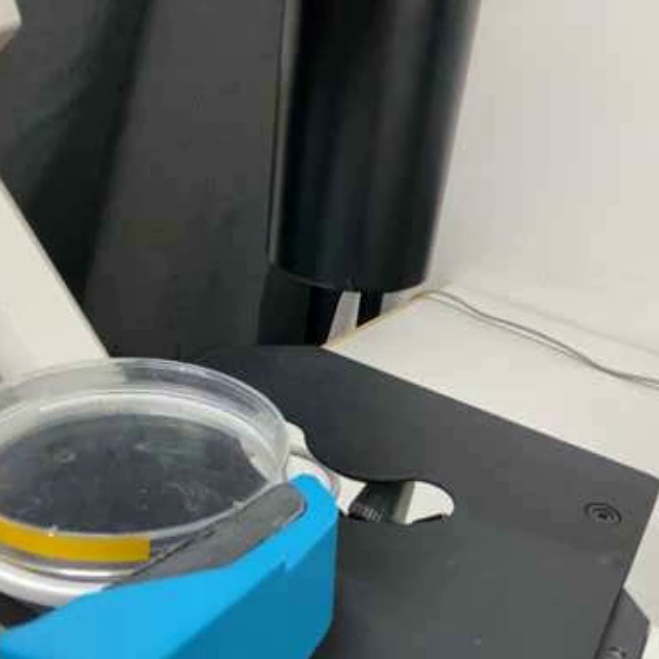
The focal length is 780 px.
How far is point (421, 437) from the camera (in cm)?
29.8
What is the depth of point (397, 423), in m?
0.305
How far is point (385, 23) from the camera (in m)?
0.177
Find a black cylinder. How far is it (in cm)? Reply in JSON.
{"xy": [382, 62], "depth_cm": 18.1}
